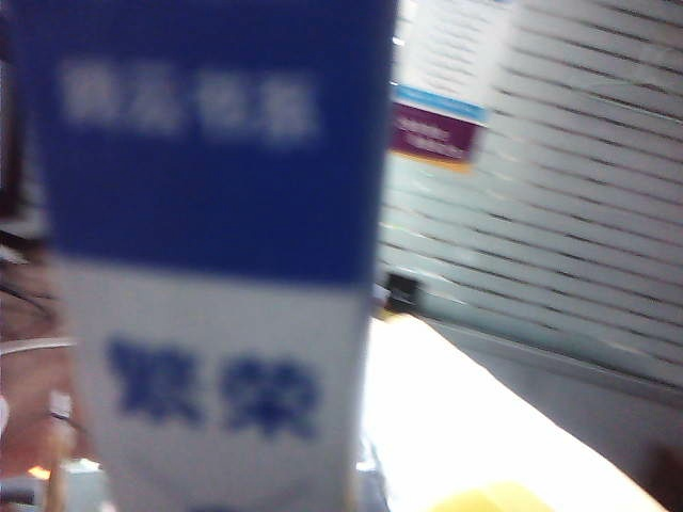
> What is the true 3D distance from the surface at x=395, y=255 to the surface at x=12, y=413? (in cm) Format: JSON
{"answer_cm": 110.8}
> How far is the surface at x=45, y=419 from where the picture was taken? (in cm) Format: JSON
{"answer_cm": 69.3}
> What is the distance between the camera and the surface at x=46, y=297? (in cm) Format: JSON
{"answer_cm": 111.3}
> what is distance between the surface at x=18, y=411 and the surface at x=45, y=419
(in cm) Format: JSON
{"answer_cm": 4.4}
> Say which is more distant from the camera: the surface at x=11, y=433 or the surface at x=395, y=255. Format: JSON
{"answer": "surface at x=395, y=255"}
